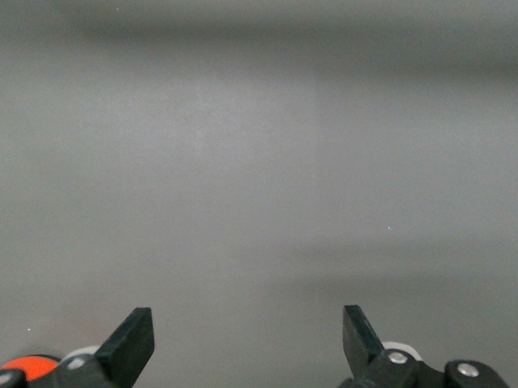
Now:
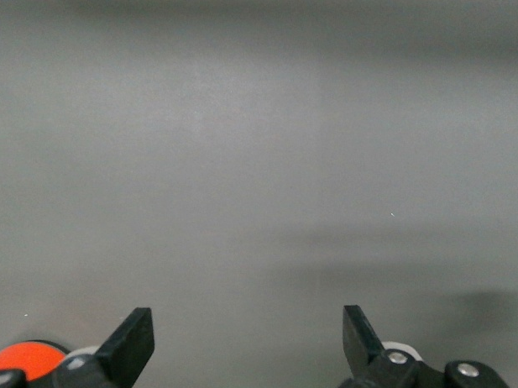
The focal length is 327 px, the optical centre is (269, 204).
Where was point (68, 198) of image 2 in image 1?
[73, 213]
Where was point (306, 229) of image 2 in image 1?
[305, 243]
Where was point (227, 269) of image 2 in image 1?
[228, 282]
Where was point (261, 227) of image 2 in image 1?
[261, 241]
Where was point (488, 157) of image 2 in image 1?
[481, 172]
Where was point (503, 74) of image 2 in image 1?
[493, 93]
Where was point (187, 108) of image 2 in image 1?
[190, 127]
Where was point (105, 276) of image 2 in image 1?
[108, 290]
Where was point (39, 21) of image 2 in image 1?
[51, 46]
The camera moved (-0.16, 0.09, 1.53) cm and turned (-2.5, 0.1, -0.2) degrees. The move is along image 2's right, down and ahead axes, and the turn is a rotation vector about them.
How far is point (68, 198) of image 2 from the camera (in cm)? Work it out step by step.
Same point in image 1: (73, 213)
Lens distortion: small
Without the rotation = (73, 213) rotated by (2.5, -0.1, 0.2) degrees = (72, 198)
Shift in x = 72 − 68 = 4 px, too small to triangulate
Estimated depth ≈ 58.6 cm
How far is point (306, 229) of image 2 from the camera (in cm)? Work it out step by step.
Same point in image 1: (305, 243)
Lens distortion: small
Without the rotation = (305, 243) rotated by (2.5, -0.1, 0.2) degrees = (304, 229)
Shift in x = 304 − 306 = -2 px, too small to triangulate
Estimated depth ≈ 59.4 cm
